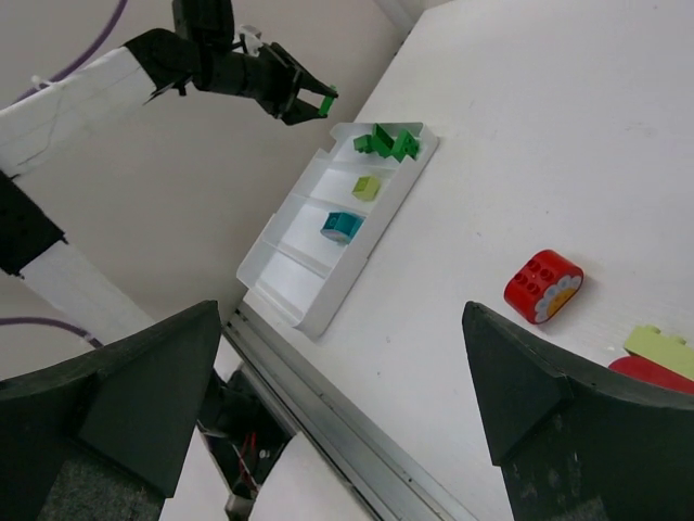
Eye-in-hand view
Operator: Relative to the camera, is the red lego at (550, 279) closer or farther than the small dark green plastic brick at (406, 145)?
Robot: closer
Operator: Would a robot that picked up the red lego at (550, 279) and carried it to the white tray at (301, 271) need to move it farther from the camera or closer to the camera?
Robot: farther
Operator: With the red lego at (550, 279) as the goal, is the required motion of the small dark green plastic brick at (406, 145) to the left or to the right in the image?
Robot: right
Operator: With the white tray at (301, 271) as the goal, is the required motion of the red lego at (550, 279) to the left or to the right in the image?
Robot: left
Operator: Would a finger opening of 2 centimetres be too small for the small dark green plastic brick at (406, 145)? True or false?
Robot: true
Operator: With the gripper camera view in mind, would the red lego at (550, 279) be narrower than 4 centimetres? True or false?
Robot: false
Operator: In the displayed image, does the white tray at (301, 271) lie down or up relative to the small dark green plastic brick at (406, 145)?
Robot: down
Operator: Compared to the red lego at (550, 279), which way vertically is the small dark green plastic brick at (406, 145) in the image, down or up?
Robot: up
